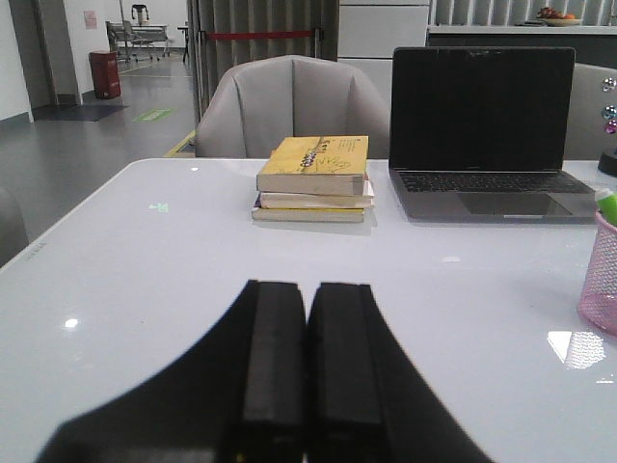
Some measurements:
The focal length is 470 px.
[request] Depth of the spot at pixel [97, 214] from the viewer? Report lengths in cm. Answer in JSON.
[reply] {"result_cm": 66.3}
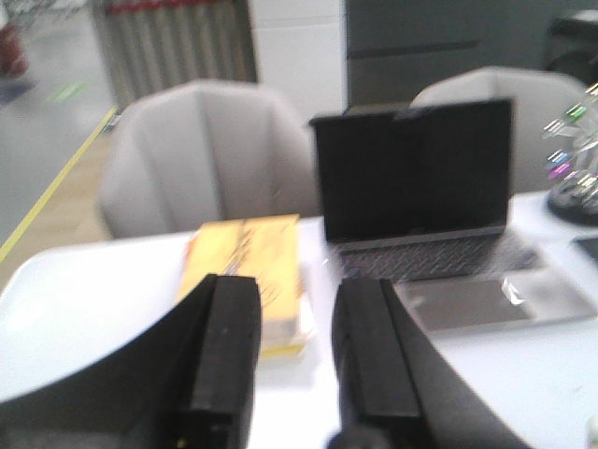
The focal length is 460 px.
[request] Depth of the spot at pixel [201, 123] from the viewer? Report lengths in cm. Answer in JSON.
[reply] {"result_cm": 101.5}
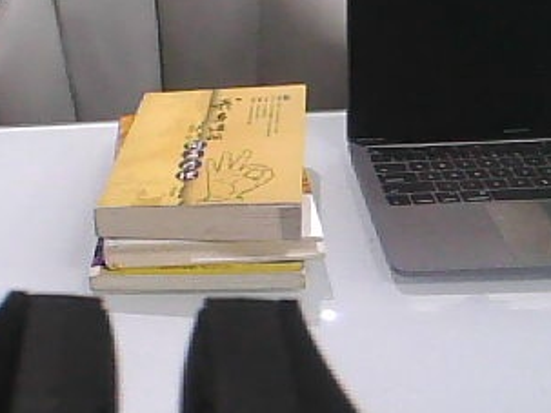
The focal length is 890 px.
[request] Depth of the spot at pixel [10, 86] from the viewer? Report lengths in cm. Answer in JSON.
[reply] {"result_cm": 101.6}
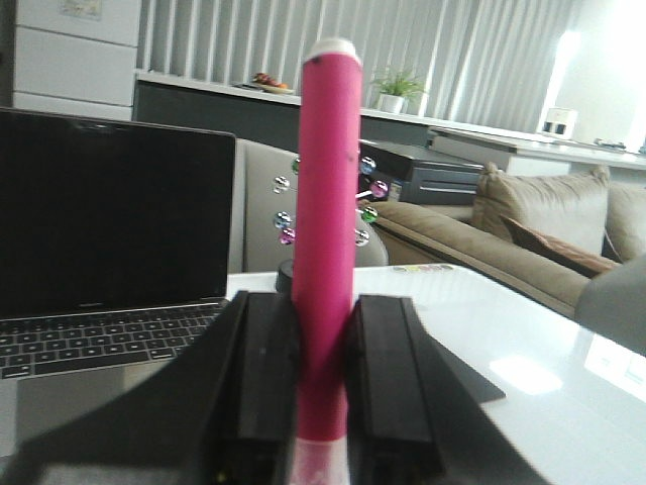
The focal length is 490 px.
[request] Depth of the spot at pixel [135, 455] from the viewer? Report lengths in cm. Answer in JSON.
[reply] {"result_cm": 6.1}
